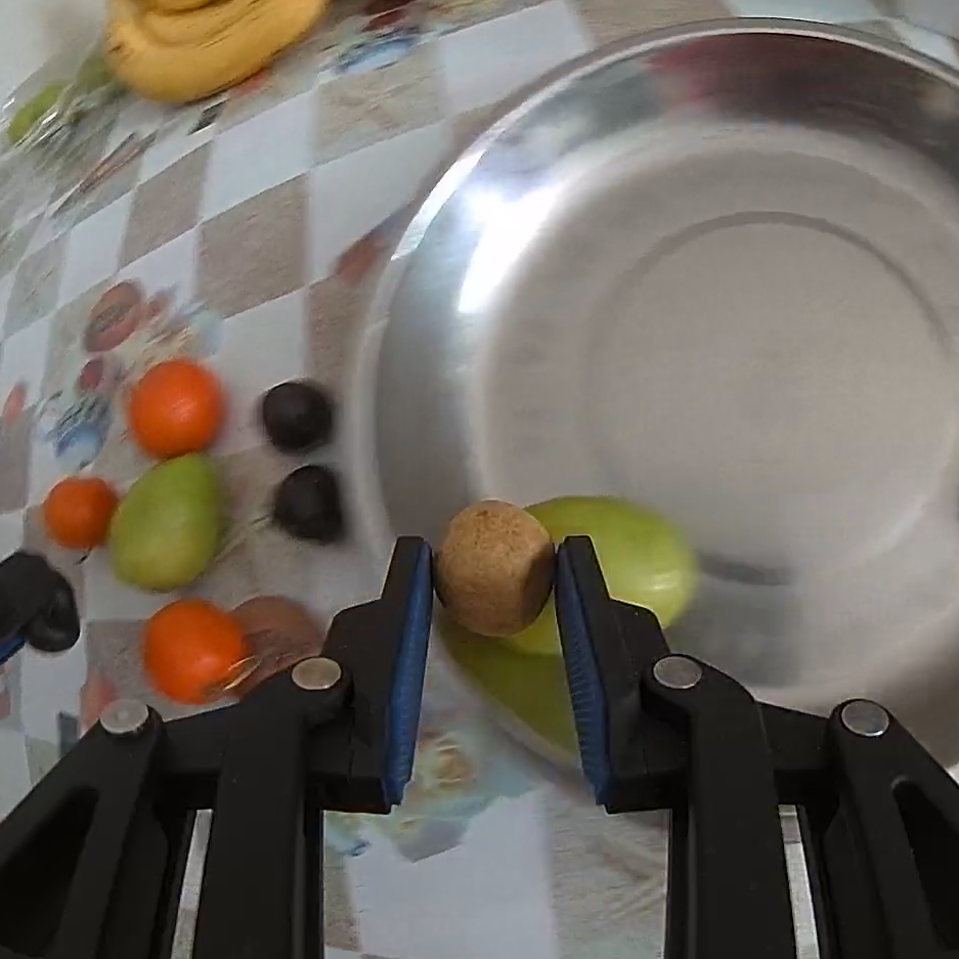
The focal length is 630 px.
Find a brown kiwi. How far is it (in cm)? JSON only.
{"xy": [495, 569], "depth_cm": 11.6}
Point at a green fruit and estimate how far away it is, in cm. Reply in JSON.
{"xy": [644, 562], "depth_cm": 13.2}
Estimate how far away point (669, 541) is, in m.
0.137
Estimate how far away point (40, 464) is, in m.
0.276
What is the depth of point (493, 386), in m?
0.195
